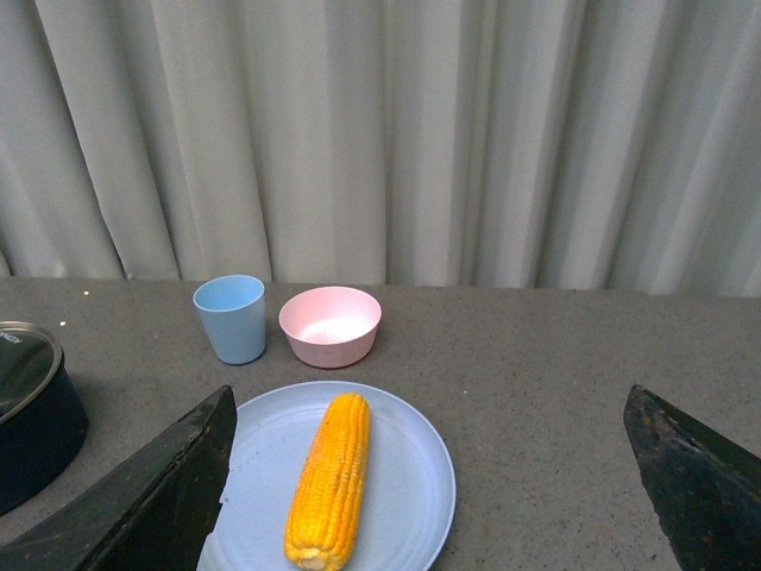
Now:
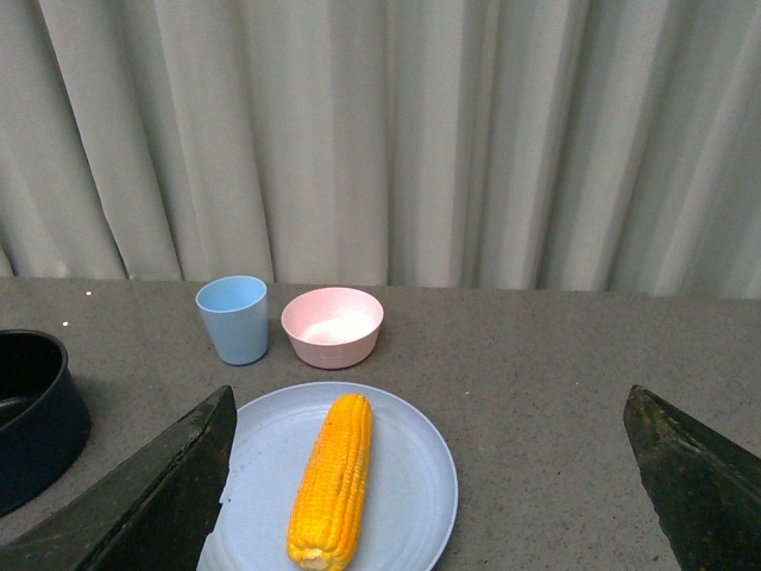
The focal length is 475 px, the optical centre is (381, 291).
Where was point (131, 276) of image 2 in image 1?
[128, 276]
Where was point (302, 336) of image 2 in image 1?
[300, 335]
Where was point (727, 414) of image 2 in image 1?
[725, 412]
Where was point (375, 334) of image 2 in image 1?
[373, 333]
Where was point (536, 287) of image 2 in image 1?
[535, 285]
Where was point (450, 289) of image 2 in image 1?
[448, 288]
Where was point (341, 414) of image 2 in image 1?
[339, 413]
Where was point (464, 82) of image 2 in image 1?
[462, 81]
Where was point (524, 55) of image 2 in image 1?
[522, 53]
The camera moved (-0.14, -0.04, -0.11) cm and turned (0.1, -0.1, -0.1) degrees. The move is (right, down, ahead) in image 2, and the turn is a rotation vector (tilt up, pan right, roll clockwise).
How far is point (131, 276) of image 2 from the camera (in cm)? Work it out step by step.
Same point in image 1: (128, 276)
Lens distortion: small
With the camera's turn undone = (128, 276) rotated by (-0.1, 0.1, 0.1) degrees = (129, 276)
Parallax in x = 129 − 131 = -2 px, too small to triangulate
Estimated depth ≈ 73.2 cm
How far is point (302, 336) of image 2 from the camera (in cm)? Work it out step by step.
Same point in image 1: (300, 335)
Lens distortion: small
With the camera's turn undone = (300, 335) rotated by (-0.1, 0.1, 0.1) degrees = (301, 336)
Parallax in x = 301 − 302 = -1 px, too small to triangulate
Estimated depth ≈ 58.6 cm
